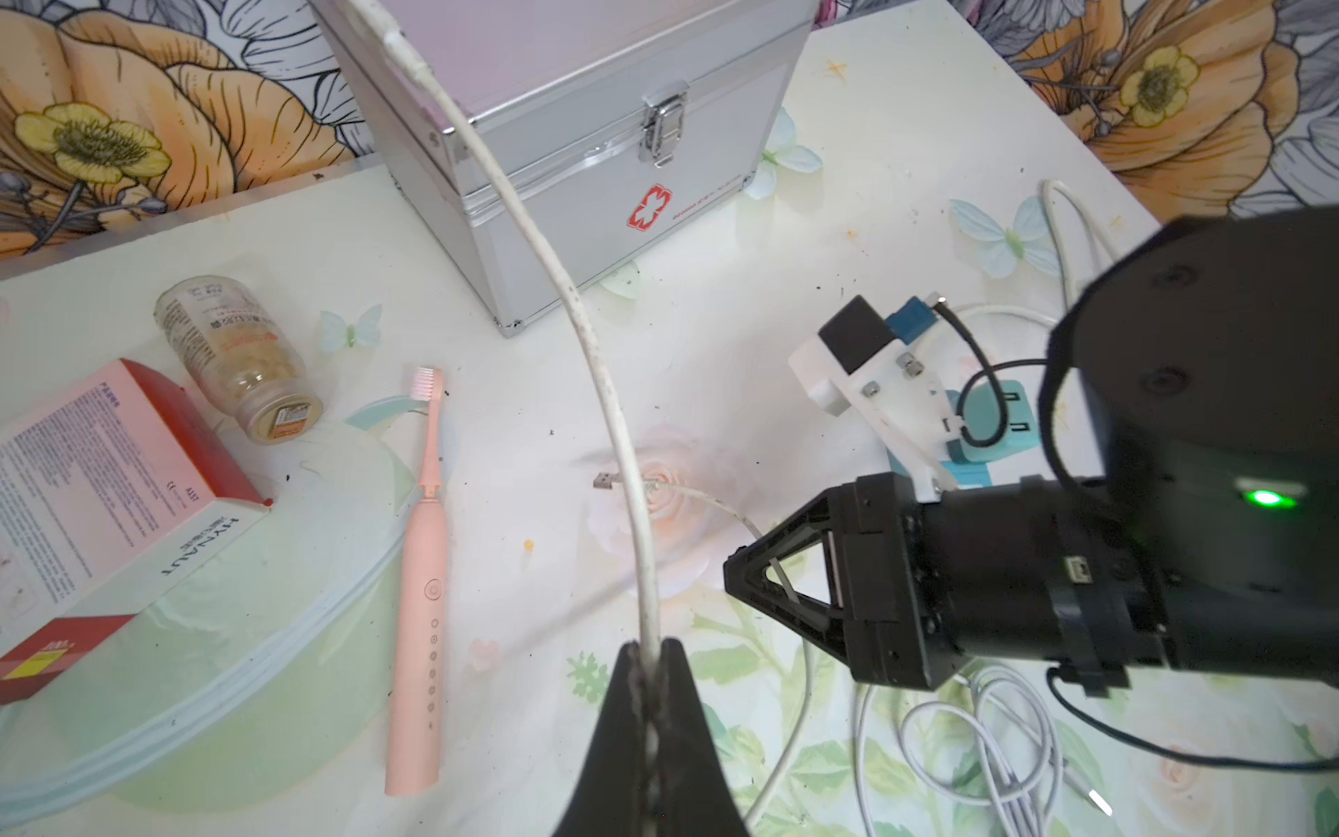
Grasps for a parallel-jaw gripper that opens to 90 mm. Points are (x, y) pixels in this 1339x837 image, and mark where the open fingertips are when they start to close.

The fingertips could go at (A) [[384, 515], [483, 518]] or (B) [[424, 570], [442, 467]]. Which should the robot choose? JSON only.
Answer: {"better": "A", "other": "too_narrow"}

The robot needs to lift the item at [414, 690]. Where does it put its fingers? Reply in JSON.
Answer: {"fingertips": [[391, 557], [469, 549]]}

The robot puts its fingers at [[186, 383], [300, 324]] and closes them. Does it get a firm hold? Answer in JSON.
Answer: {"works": true}

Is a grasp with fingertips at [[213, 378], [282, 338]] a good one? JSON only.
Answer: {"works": false, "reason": "too_narrow"}

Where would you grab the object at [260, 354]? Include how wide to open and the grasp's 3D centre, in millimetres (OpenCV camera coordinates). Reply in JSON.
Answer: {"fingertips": [[192, 391], [301, 326]], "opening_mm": 67, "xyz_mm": [-254, -27, 294]}

